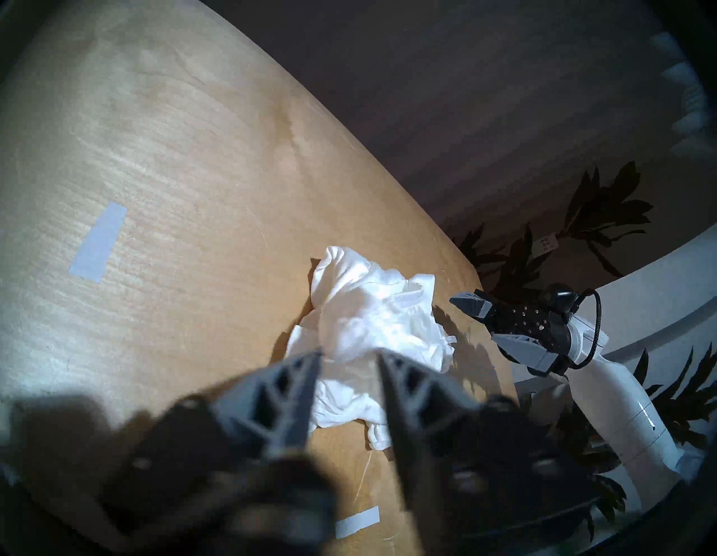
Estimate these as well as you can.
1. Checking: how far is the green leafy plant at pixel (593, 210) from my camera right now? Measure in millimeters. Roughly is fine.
1047 millimetres.
